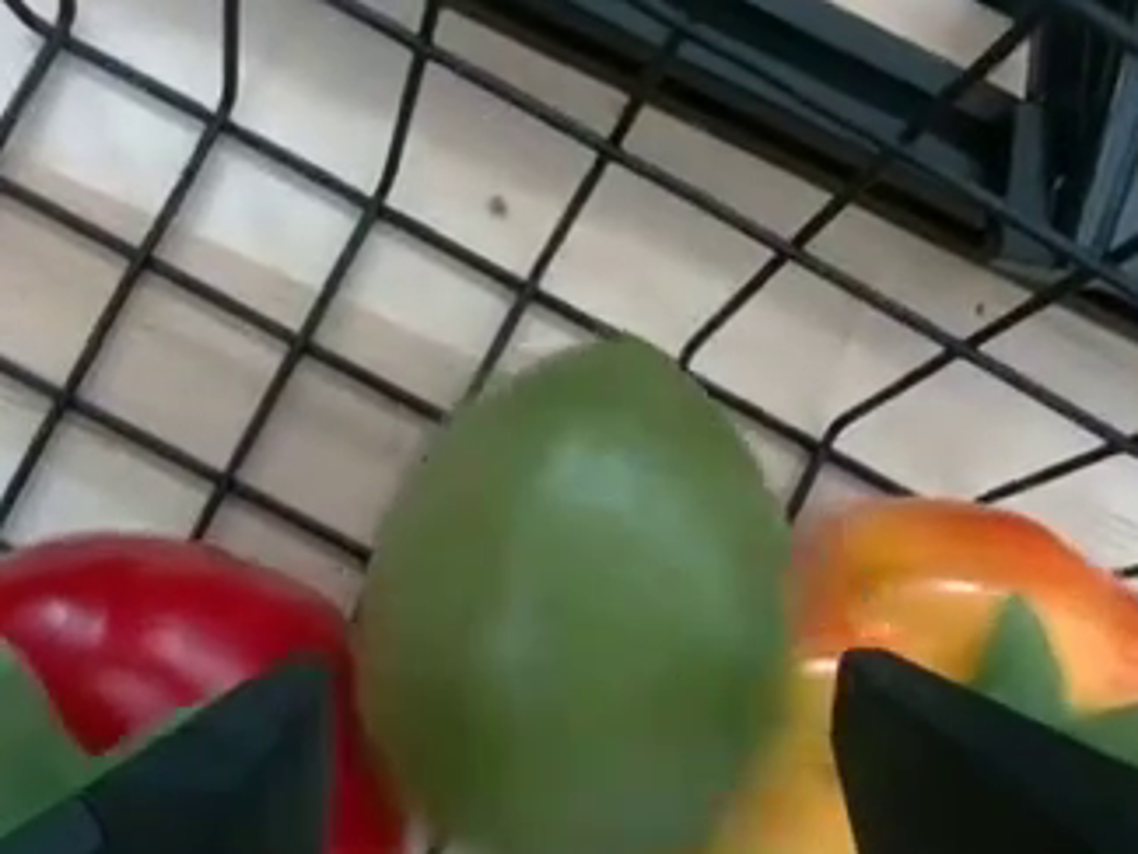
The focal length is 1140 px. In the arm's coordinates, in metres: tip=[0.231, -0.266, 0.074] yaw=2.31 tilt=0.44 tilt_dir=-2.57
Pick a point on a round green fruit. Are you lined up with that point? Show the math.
Round green fruit: pixel (569, 624)
Spot straight below the gripper: (609, 708)
Error right in the image ≈ -0.005 m
Error up in the image ≈ 0.008 m
Image right, in the arm's axes = (cos(yaw), sin(yaw)) = (cos(2.31), sin(2.31)) = (-0.674, 0.739)
Image up, in the arm's axes = (-sin(yaw), cos(yaw)) = (-0.739, -0.674)
Move = error right * image right + error up * image up = -0.005 * (-0.674, 0.739) + 0.008 * (-0.739, -0.674) = (-0.003, -0.009) m
Goal = tip + move = (0.231, -0.266) + (-0.003, -0.009) = (0.228, -0.275) m
Distance to move = sqrt((-0.003)^2 + (-0.009)^2) = 0.009 m
Lined up (within 0.02 m)? 0.009 < 0.02, so yes
